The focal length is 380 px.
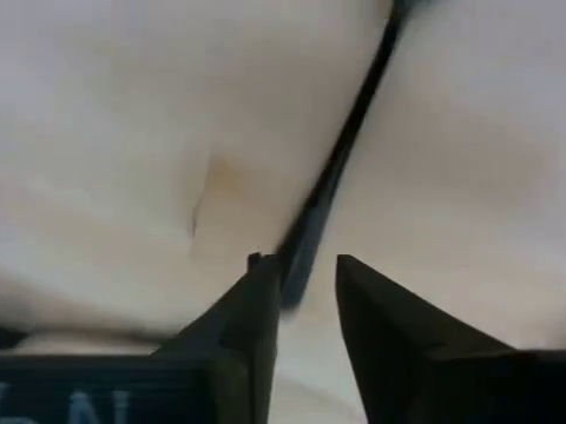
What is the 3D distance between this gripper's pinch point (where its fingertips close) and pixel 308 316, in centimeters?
4.5

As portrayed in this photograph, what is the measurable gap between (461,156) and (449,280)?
0.044 m

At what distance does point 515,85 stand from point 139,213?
4.93 inches

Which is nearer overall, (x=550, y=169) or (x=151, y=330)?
(x=550, y=169)

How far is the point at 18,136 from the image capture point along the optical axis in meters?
0.136

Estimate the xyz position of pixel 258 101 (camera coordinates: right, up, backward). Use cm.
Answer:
(-0.7, 3.3, -11.3)

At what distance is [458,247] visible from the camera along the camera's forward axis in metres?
0.123

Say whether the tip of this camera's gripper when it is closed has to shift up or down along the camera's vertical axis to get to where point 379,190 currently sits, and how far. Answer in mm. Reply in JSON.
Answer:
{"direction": "up", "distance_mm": 24}

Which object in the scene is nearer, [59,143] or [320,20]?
[320,20]

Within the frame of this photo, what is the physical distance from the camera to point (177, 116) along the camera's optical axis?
0.120 metres

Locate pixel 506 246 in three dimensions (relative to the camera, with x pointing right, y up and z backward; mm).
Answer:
(70, -11, -120)

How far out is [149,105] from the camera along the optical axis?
12.1 centimetres

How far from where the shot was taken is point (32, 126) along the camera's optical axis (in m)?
0.133

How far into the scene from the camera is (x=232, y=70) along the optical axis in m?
0.111

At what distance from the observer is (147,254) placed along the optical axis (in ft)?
0.492

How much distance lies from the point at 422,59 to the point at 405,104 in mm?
12

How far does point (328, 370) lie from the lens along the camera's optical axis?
16.0cm

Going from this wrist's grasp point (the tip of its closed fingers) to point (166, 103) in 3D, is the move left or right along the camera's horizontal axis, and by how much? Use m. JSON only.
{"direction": "left", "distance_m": 0.045}

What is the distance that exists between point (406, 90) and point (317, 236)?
5.4cm

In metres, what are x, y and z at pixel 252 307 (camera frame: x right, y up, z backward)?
(-0.006, -0.018, -0.072)

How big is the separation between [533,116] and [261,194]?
81 mm

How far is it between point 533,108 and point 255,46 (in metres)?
0.076

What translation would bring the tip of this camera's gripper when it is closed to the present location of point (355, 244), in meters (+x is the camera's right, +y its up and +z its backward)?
(0.015, 0.007, -0.020)

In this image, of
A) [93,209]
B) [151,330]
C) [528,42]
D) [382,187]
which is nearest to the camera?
[528,42]

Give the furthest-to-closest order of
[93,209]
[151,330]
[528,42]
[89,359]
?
1. [151,330]
2. [93,209]
3. [528,42]
4. [89,359]

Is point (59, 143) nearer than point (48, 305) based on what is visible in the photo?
Yes

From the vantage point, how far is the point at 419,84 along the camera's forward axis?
0.103 metres
